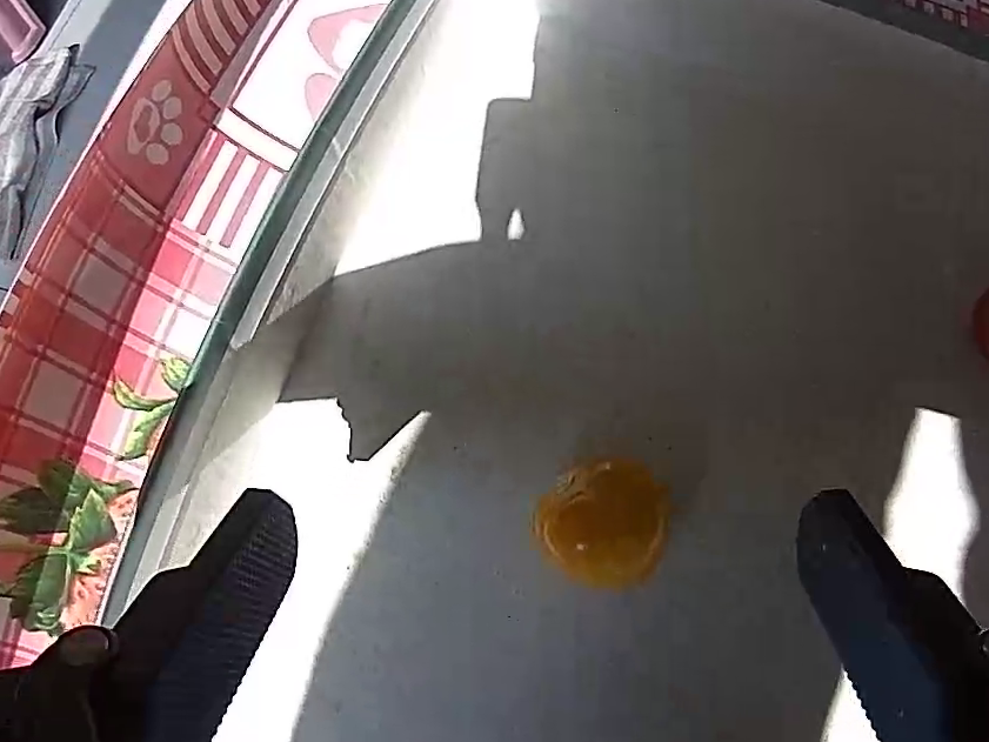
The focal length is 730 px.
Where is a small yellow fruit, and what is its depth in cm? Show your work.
Location: (600, 522)
Endpoints: (563, 572), (652, 471)
Span in pixels = √((652 − 563)² + (572 − 471)²) = 135 px
Actual span ≈ 2.3 cm
Depth = focal length × actual span ÷ span in pixels = 730 × 2.3 ÷ 135 = 12.4 cm
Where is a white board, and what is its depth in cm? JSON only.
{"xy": [657, 156], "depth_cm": 16.9}
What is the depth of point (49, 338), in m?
0.122
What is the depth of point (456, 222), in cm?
16.3
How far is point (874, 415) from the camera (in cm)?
14.3
